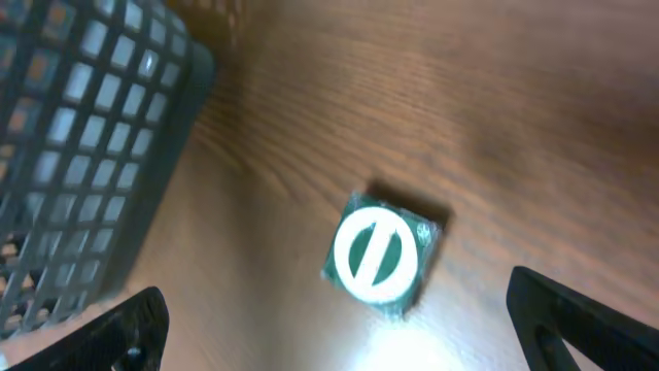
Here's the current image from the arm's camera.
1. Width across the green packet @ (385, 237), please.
around 2.5 inches
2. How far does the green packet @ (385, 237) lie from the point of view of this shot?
around 8.5 inches
